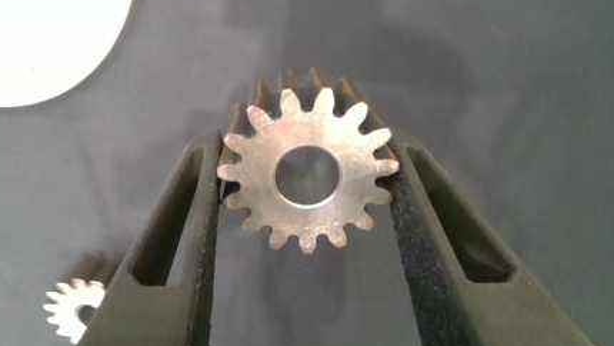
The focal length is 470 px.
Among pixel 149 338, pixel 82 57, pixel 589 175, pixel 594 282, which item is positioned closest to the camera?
pixel 149 338

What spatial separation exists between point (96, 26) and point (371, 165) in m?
0.132

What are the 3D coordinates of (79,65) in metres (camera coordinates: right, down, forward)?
(-0.093, -0.044, 0.180)

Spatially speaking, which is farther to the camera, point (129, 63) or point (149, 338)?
point (129, 63)

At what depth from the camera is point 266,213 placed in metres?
0.107

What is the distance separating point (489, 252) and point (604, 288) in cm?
17.7

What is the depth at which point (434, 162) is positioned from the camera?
0.349ft

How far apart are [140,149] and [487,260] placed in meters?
0.158

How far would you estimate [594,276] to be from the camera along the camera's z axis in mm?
224

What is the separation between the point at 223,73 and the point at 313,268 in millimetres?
101

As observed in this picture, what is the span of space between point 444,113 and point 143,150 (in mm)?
129

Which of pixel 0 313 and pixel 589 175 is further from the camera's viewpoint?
pixel 0 313

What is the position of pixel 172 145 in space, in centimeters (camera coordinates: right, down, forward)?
(-6.0, -1.2, 20.1)

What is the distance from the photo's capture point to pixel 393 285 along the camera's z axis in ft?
0.748

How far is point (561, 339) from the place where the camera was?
71 mm

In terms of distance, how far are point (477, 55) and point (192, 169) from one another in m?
0.130

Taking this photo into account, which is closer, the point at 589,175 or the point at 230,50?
the point at 230,50

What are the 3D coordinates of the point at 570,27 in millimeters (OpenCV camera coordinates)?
(96, -54, 180)

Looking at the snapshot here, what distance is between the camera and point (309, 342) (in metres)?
0.243

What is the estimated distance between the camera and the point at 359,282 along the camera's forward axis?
22.8cm

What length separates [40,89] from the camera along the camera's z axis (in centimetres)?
18.5

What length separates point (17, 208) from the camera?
21.4cm

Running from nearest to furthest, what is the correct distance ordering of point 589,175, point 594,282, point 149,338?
1. point 149,338
2. point 589,175
3. point 594,282
